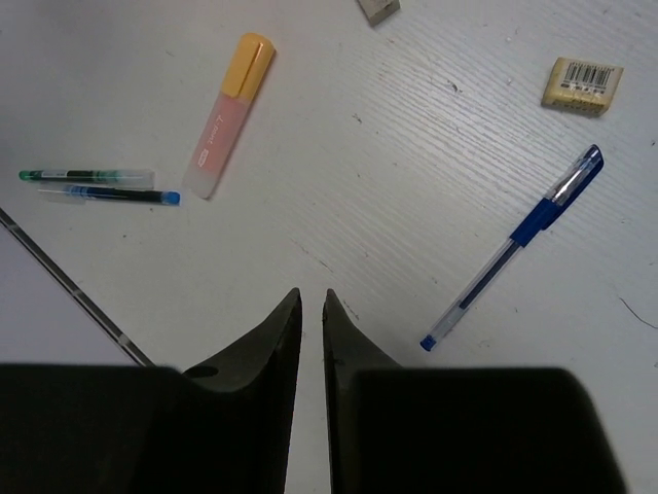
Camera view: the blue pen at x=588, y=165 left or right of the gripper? right
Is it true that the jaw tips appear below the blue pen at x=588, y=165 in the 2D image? yes
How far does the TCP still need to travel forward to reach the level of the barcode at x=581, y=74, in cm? 12.6 centimetres
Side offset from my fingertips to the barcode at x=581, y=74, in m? 0.139 metres right
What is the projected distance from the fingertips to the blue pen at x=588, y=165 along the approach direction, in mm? 94 millimetres
